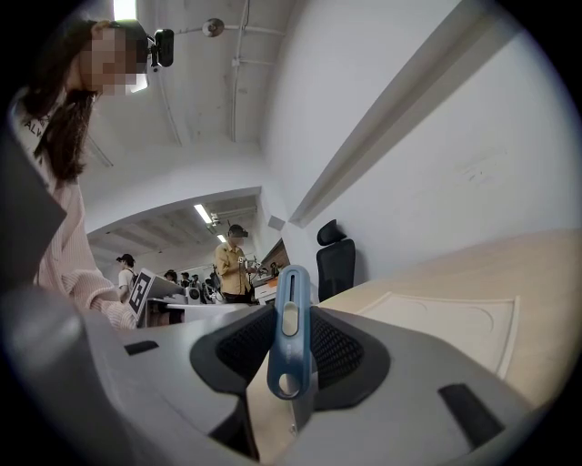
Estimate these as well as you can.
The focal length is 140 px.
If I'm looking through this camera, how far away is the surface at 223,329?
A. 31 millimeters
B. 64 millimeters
B.
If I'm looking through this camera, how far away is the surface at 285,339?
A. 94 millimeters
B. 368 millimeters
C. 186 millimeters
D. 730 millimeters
A.
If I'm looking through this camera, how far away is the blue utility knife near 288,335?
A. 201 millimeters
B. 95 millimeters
B.
